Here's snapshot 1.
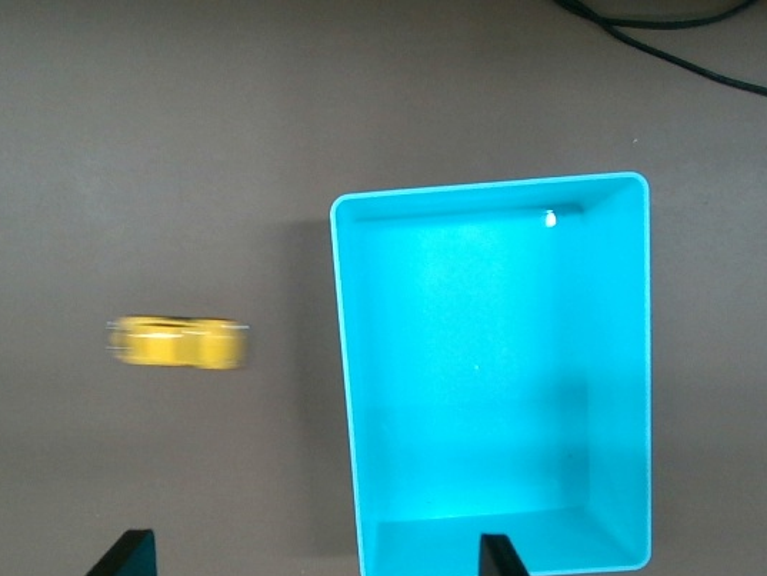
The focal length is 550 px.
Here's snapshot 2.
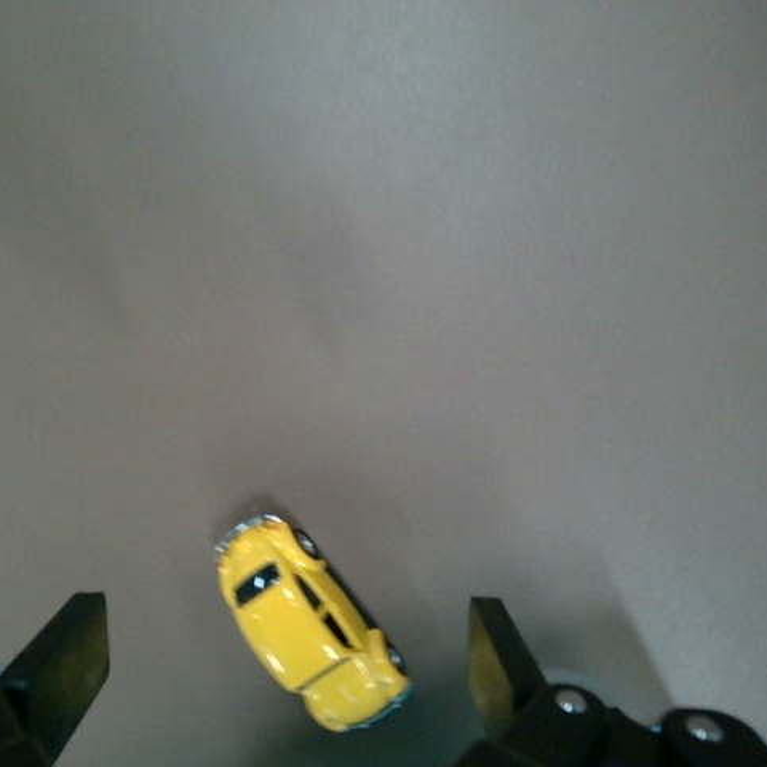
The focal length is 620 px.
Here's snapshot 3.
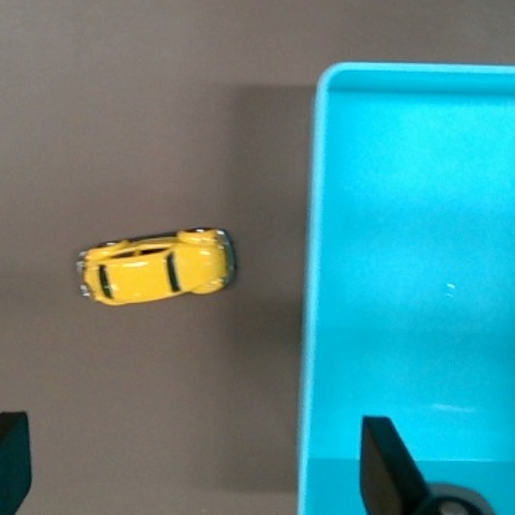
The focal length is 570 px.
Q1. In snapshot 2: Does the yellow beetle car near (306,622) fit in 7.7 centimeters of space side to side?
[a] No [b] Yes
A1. [b] Yes

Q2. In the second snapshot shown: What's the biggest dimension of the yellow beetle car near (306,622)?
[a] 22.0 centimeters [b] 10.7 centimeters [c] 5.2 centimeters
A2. [b] 10.7 centimeters

